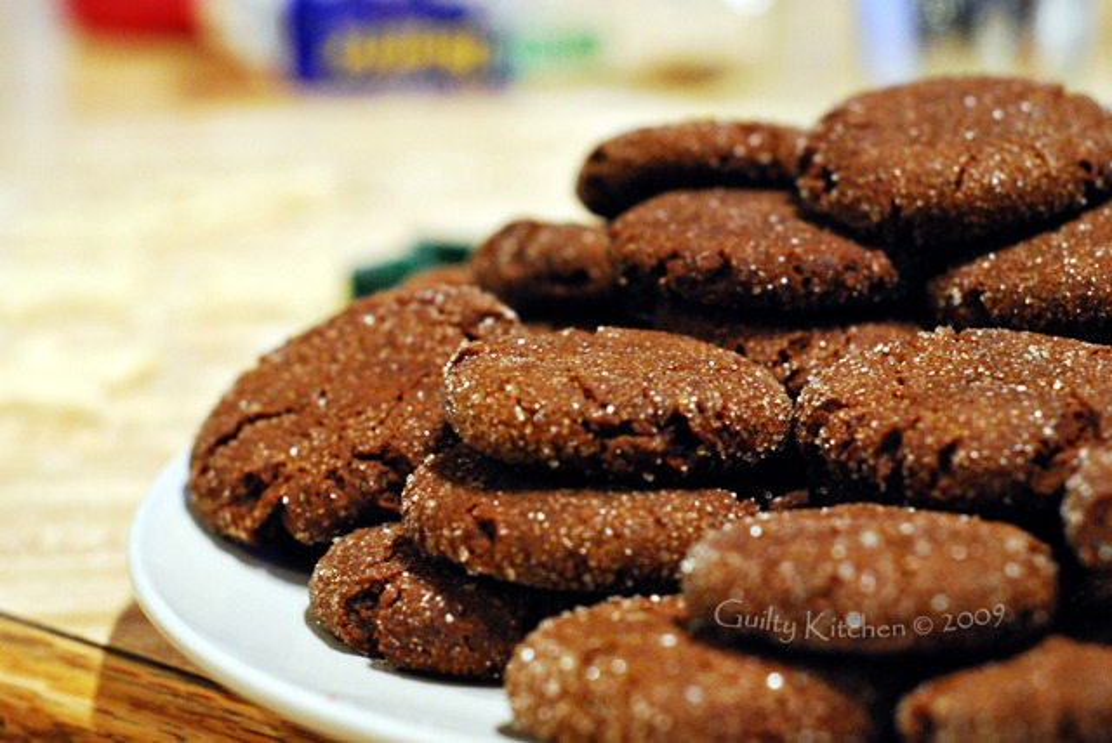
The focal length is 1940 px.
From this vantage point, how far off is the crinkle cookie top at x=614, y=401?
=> 33.4 cm
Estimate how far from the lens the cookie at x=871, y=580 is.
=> 29.3 cm
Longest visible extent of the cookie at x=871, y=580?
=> 5.7 cm
